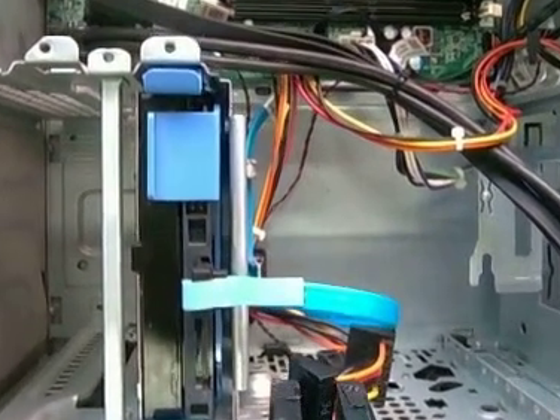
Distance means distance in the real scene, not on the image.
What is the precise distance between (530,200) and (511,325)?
11.3cm

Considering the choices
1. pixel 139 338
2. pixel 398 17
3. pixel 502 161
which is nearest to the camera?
pixel 139 338

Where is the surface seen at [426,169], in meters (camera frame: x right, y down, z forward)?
(0.082, -0.023, 0.329)

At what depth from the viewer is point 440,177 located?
0.989 ft

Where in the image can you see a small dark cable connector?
[320, 385]

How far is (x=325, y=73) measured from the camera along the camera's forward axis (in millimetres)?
255

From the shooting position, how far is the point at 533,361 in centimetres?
30.1

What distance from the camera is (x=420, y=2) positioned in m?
0.312

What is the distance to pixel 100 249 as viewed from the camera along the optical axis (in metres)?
0.325

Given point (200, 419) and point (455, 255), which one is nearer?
point (200, 419)

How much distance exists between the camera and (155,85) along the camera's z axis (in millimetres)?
169

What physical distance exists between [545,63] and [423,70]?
7.2 centimetres

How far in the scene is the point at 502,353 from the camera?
1.068 feet

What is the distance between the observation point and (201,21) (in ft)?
0.786

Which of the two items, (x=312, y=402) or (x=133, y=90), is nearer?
(x=312, y=402)

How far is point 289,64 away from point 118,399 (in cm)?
14.7

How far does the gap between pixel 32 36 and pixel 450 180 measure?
22.2 centimetres

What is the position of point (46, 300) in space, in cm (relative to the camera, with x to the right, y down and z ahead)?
(-12.3, 4.7, 31.5)
